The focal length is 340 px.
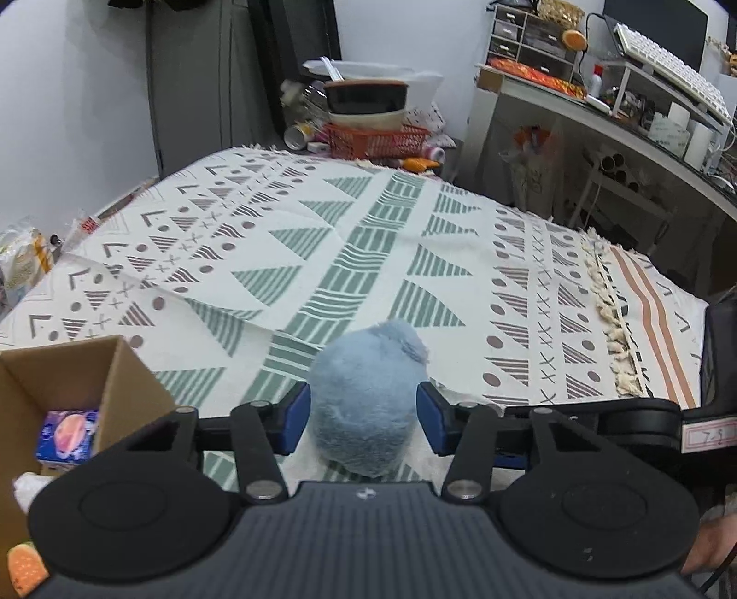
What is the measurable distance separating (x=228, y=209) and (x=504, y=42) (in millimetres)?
715

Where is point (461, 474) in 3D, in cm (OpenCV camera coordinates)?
(2.1, 3.6, 6.5)

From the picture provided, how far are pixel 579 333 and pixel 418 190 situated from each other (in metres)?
0.330

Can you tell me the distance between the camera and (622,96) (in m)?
0.473

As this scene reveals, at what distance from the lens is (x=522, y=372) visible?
0.288 meters

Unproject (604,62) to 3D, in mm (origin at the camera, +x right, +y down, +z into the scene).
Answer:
(602, -614, 531)

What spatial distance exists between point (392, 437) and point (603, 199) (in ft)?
3.459

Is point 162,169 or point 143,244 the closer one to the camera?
point 143,244

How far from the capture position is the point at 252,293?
342mm

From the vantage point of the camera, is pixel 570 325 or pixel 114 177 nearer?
pixel 570 325

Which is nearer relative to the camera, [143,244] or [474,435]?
[474,435]

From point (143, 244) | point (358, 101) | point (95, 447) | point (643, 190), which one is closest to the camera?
point (95, 447)

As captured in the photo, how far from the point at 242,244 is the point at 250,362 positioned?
0.181m

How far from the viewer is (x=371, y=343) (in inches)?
8.17

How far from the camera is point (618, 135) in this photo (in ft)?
1.298

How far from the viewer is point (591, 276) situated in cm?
41.8

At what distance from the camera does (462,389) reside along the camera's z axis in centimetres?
26.6

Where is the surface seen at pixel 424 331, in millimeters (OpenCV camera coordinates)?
(54, 21, 304)

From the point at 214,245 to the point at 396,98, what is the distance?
41.6 centimetres

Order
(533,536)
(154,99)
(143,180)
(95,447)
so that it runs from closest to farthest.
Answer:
(533,536)
(95,447)
(154,99)
(143,180)

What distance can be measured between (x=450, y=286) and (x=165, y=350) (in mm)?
290

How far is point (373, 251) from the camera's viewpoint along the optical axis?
395 mm

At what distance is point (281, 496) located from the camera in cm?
5.9
